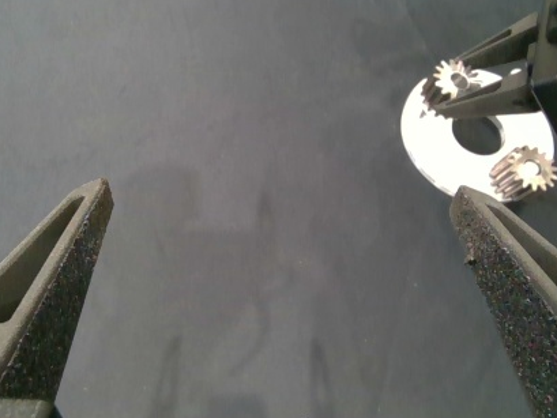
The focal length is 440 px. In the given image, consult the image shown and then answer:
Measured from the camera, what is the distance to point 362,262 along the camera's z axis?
355 mm

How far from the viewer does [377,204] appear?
37.3 cm

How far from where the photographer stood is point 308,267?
0.348 metres

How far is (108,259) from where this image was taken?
13.03 inches

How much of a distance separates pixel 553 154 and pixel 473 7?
6.72 inches

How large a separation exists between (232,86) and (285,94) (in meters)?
0.048

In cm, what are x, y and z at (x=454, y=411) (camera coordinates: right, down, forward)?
(12.5, 14.6, 32.5)

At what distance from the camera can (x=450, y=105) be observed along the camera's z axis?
1.213ft

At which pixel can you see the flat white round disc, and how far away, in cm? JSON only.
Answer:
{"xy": [439, 155], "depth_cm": 39.2}

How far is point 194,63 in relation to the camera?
0.401m

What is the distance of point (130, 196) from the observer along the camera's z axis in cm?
35.0

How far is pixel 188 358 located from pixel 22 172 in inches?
7.96

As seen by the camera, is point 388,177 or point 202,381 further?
point 388,177

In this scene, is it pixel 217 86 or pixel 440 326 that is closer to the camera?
pixel 440 326

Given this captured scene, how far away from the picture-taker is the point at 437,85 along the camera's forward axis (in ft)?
1.239

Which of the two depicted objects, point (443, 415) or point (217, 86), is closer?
point (443, 415)

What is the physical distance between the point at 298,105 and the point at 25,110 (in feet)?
0.784

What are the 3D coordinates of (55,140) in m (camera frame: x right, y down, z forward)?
(-0.188, -0.057, 0.358)
